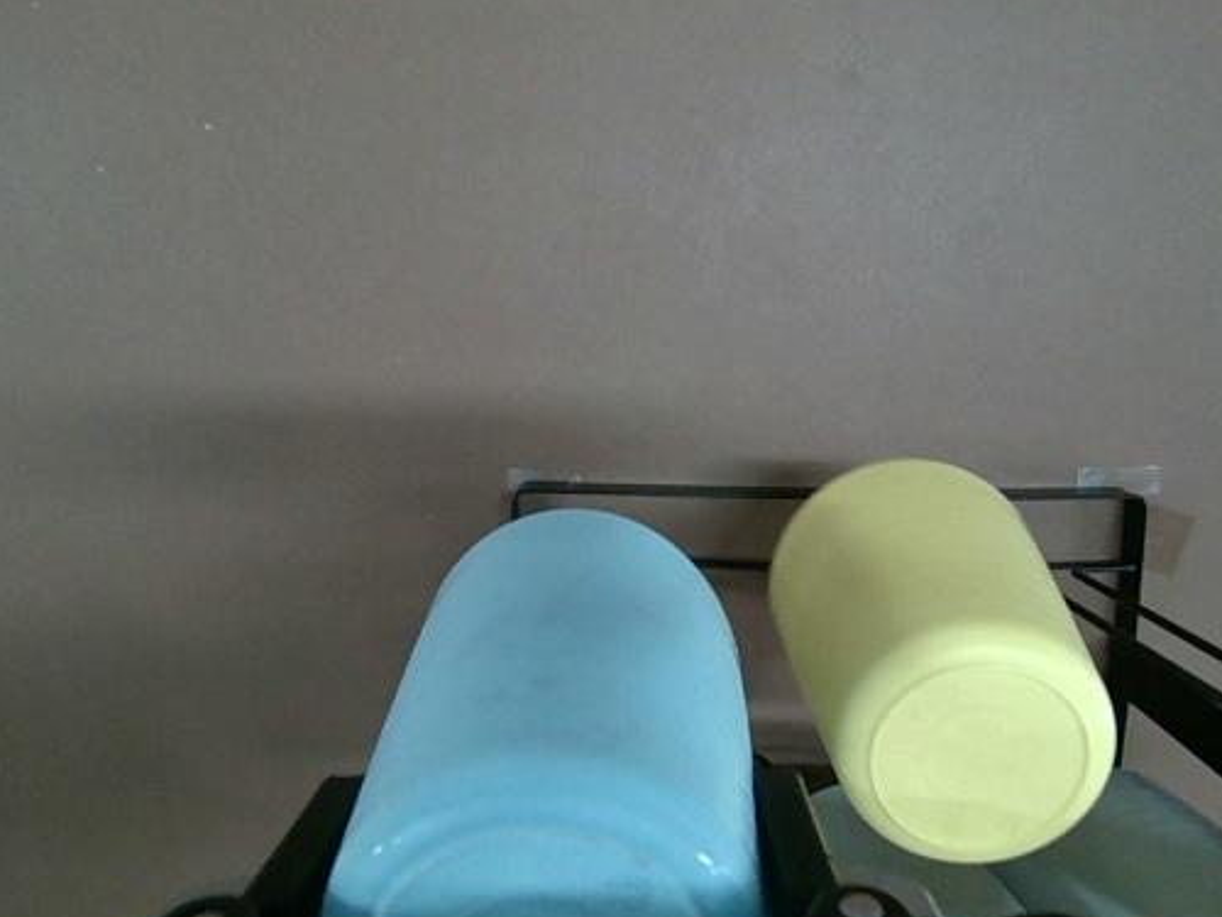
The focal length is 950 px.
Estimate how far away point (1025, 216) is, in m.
0.33
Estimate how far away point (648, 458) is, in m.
0.35
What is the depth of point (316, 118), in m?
0.32
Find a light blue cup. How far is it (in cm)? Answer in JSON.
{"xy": [548, 861], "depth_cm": 11.2}
